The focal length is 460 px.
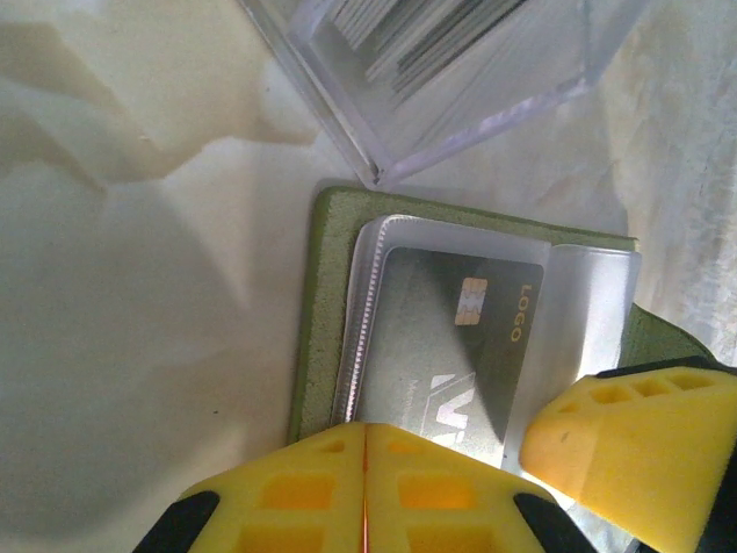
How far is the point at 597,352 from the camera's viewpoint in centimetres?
16.2

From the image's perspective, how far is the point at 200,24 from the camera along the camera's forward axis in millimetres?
65

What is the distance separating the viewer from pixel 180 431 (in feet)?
0.24

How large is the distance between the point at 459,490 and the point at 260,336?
42 mm

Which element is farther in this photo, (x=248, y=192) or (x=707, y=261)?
(x=707, y=261)

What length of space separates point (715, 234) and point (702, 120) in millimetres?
91

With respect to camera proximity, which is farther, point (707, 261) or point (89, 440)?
point (707, 261)

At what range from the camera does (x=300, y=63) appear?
7.4 centimetres

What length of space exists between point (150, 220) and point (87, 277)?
0.01m

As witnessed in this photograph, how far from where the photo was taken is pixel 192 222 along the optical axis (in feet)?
0.23

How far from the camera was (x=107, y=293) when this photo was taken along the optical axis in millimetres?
63

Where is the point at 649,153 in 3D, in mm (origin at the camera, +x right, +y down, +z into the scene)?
(113, -49, 184)

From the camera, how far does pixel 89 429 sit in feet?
0.21

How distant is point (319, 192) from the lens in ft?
0.27

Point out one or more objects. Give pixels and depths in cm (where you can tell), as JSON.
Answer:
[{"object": "desk", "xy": [137, 345], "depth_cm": 6.7}, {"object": "clear box", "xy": [485, 113]}]

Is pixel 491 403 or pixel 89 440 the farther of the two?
pixel 491 403

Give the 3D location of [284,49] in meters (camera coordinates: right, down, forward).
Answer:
(-0.013, -0.036, 0.072)

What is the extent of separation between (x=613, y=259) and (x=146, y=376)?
0.15 meters
